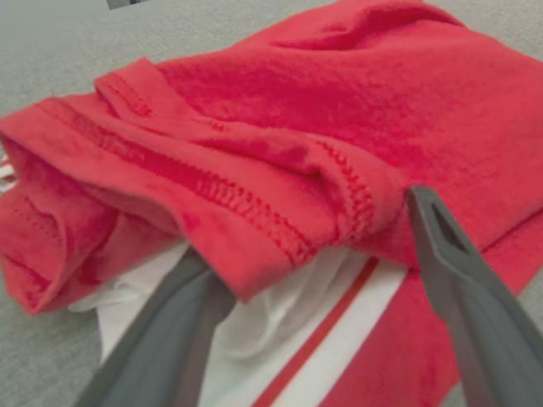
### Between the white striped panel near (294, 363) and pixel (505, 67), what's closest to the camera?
The white striped panel near (294, 363) sits closer.

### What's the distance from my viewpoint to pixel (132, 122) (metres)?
The camera is 0.132 m from pixel (132, 122).

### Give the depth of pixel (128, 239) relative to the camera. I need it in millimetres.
Looks like 128 mm.

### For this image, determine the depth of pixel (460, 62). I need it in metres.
Depth: 0.141 m.

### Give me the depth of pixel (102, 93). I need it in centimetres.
Roughly 13.8 cm from the viewpoint.

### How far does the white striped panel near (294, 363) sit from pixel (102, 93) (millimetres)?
103 mm or so.

